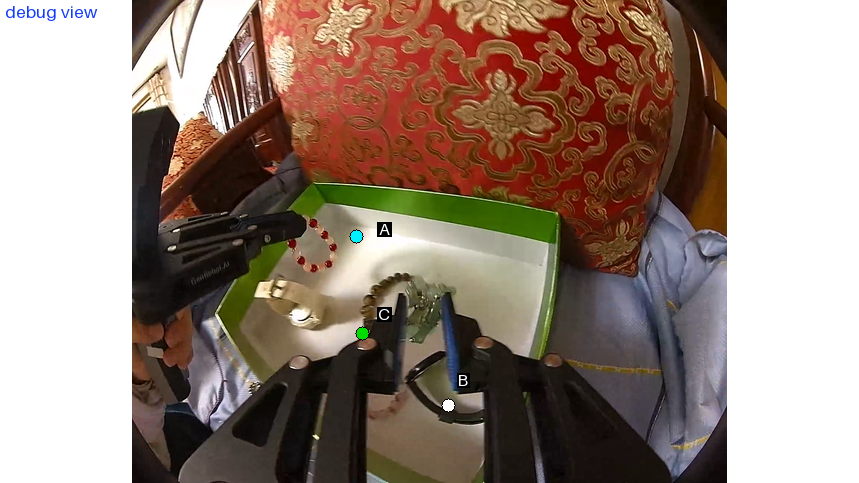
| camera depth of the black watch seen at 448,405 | 140 millimetres |
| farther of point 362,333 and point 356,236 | point 356,236 |
